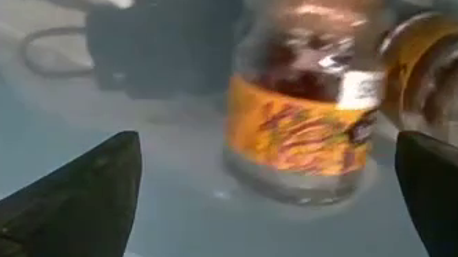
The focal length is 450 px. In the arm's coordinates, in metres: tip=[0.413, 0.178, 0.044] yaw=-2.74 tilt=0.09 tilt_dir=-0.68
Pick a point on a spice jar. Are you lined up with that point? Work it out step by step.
Spice jar: pixel (307, 90)
Where the gripper would land: (273, 147)
Offset right in the image ≈ 0.007 m
Offset up in the image ≈ 0.014 m
Image right, in the arm's axes = (cos(yaw), sin(yaw)) = (cos(-2.74), sin(-2.74)) = (-0.920, -0.391)
Image up, in the arm's axes = (-sin(yaw), cos(yaw)) = (0.391, -0.920)
Move = offset right × image right + offset up × image up = 0.007 × (-0.920, -0.391) + 0.014 × (0.391, -0.920) = (-0.001, -0.016) m
Target = tip + move = (0.413, 0.178) + (-0.001, -0.016) = (0.412, 0.162) m
Distance to move = √((-0.001)² + (-0.016)²) = 0.016 m
Lined up (within 0.02 m)? 0.016 < 0.02, so yes
